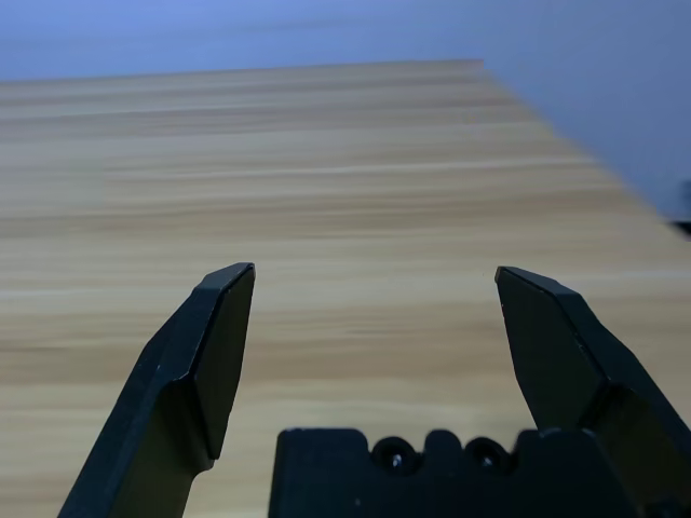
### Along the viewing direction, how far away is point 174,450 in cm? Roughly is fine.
8 cm

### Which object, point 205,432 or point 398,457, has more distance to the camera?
Point 205,432

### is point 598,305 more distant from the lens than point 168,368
Yes

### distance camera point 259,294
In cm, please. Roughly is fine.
32 cm

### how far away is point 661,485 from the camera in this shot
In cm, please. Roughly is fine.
7 cm

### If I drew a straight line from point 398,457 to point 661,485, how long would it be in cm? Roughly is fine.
5 cm

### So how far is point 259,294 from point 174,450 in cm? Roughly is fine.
24 cm

